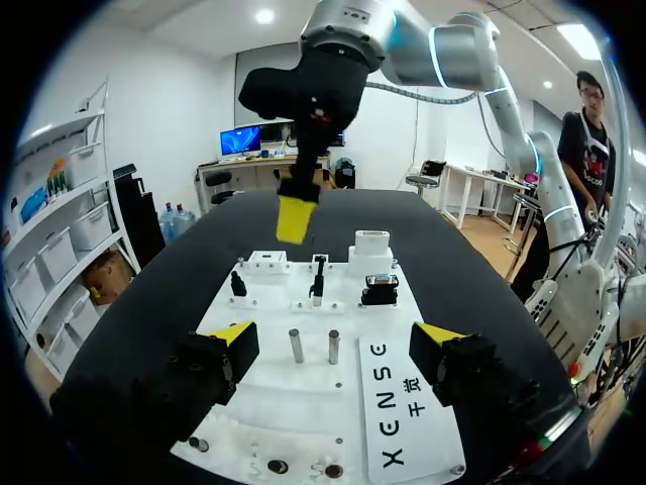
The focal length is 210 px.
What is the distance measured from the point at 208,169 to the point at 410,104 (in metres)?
2.71

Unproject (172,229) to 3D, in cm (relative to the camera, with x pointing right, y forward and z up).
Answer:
(-144.5, 151.1, 15.4)

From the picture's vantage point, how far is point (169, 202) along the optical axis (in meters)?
1.63

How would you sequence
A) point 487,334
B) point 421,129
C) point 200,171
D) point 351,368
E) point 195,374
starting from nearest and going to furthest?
point 195,374 → point 351,368 → point 487,334 → point 200,171 → point 421,129

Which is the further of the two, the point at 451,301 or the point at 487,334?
the point at 451,301

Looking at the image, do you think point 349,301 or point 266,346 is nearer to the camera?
point 266,346

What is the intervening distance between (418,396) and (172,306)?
0.31 meters

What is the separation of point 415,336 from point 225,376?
9.2cm

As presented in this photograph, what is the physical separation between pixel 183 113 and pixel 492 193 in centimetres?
444.9

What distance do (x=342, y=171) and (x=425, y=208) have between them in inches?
79.59

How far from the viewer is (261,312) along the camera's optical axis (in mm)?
225

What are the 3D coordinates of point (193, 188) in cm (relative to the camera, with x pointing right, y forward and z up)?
(-164.3, 204.8, 68.9)

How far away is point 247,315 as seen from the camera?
0.22 m

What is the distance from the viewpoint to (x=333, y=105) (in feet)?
0.46

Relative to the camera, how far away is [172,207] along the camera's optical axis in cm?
174.1

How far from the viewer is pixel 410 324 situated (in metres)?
0.21

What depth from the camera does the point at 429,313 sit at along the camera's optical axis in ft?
0.75

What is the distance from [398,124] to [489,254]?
1.98m

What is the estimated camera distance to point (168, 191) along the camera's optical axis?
1.64 meters

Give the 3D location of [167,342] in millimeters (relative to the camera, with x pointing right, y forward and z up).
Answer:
(-191, 171, -110)

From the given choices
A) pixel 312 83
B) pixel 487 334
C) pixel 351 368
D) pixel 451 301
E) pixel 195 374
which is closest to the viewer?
pixel 195 374

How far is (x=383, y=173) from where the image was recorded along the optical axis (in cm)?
270.8

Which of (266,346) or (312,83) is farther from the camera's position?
(266,346)
